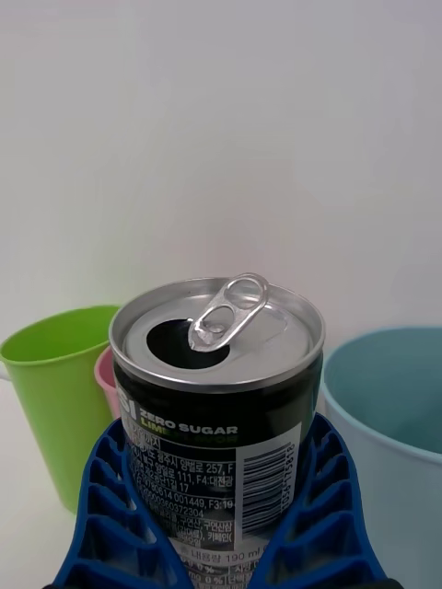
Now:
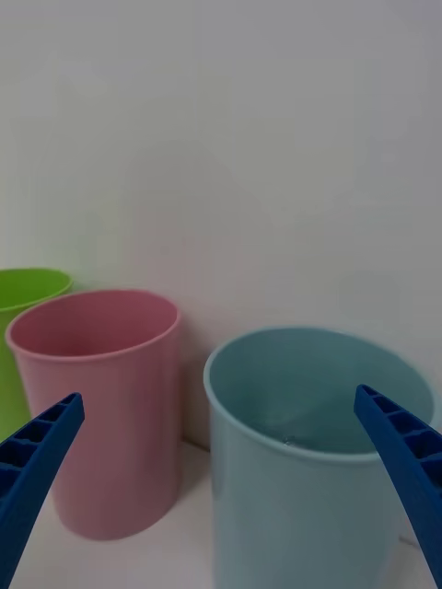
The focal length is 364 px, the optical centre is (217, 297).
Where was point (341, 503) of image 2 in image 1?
out of view
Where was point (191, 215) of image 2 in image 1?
[257, 228]
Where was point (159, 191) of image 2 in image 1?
[219, 209]
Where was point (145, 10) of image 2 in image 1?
[186, 33]
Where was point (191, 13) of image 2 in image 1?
[237, 26]
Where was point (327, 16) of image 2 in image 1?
[389, 0]
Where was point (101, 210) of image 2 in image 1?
[158, 237]
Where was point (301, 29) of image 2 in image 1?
[360, 20]
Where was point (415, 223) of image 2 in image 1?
out of view
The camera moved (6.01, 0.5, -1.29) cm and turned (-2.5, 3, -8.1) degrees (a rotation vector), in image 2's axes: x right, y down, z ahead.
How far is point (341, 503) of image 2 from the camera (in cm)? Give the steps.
In image 1: out of view, so can't triangulate
Depth by eye ≈ 20.8 cm
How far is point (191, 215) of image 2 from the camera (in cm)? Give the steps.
In image 1: (257, 228)
Lens distortion: small
Corrected for the turn = (257, 228) rotated by (2.5, -3, 8.1) degrees = (249, 217)
Parallax in x = 249 - 191 = 58 px
Pixels from centre = 249 - 217 = 32 px
Depth = (focal length * move right - pixels from centre * move ahead) / parallax = (364 * 6.01 - 32 * (-1.29)) / 58 = (2187.64 - (-41.28)) / 58 = 2228.92 / 58 = 38.4 cm
